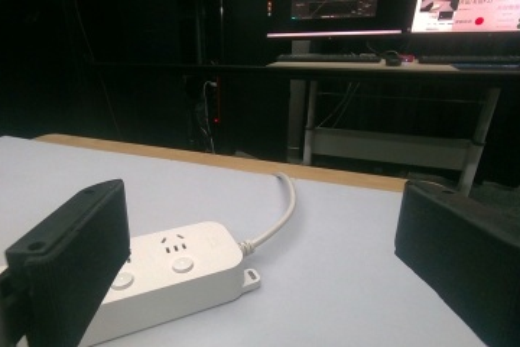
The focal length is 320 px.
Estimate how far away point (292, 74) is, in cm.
107.9
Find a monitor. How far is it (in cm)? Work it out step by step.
Pixel: (304, 19)
Edge pixels: (269, 19), (410, 19)
Size in pixels = 410 - 269 = 141 px
Real size ≈ 65.0 cm
Depth = focal length · real size / size in pixels = 320 · 65.0 / 141 = 147.5 cm
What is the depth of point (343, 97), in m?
2.05
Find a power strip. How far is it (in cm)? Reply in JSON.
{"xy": [182, 275], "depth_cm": 21.7}
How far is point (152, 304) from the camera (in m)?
0.21
